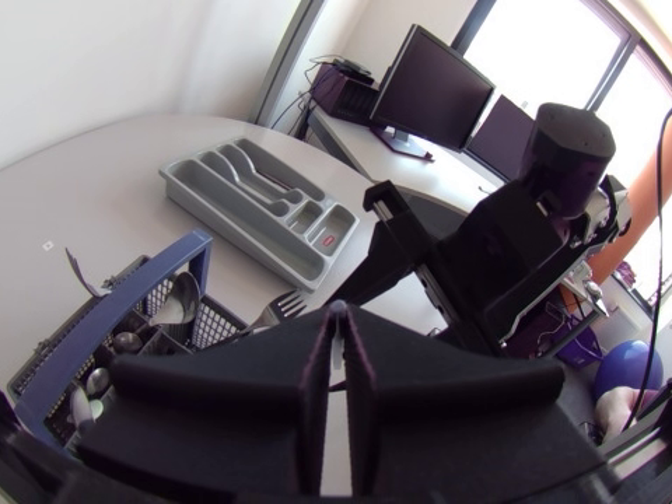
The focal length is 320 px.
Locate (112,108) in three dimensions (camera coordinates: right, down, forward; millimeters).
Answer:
(-570, -351, 598)

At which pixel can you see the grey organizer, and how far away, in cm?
(259, 189), 68.4 cm

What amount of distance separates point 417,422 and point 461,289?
13.9cm

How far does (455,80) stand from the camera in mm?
1233

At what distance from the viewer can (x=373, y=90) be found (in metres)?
1.315

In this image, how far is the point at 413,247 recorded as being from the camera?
17.8cm

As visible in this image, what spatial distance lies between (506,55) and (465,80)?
3.086 ft

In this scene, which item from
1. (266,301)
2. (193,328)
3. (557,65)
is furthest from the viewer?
(557,65)

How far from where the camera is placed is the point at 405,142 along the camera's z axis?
5.034ft

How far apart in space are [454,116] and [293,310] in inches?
57.63

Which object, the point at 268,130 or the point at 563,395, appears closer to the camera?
the point at 268,130

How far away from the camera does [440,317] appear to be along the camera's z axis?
0.658 meters

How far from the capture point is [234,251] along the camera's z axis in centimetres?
53.4

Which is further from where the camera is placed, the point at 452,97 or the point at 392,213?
the point at 452,97

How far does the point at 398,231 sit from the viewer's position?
18.1 cm

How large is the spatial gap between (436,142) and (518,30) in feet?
4.216

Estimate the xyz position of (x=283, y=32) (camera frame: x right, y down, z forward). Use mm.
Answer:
(-225, -921, 1099)

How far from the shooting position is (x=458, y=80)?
48.91 inches
